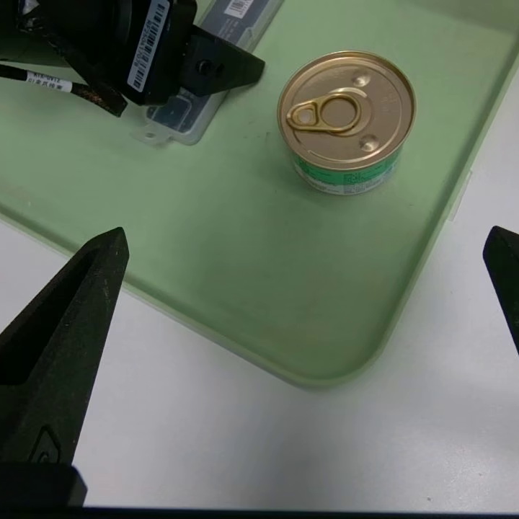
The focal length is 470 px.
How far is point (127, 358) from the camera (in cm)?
25.2
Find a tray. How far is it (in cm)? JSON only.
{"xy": [274, 262], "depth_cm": 25.1}
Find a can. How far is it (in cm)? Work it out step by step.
Position in the image: (348, 105)
Edges: (316, 188), (369, 53)
Span in pixels = √((369 − 316)² + (188 − 53)²) = 145 px
Physical span ≈ 7.1 cm
Depth = focal length × physical span ÷ span in pixels = 470 × 7.1 ÷ 145 = 23.0 cm
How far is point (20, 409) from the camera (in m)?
0.069
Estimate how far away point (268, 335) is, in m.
0.241
